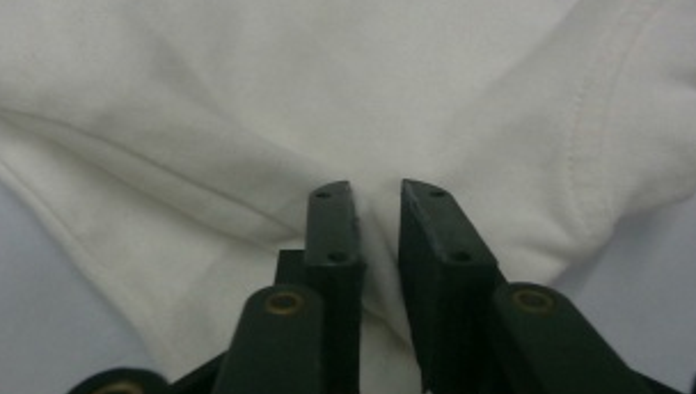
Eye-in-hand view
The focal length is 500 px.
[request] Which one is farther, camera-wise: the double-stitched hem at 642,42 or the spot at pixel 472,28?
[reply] spot at pixel 472,28
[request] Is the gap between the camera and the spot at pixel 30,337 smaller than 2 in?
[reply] No.
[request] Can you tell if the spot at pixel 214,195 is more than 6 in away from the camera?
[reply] No.
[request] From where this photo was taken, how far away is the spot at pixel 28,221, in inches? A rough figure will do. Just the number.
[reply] 4
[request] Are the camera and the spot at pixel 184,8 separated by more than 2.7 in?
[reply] Yes.
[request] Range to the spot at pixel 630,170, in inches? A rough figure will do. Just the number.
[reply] 4
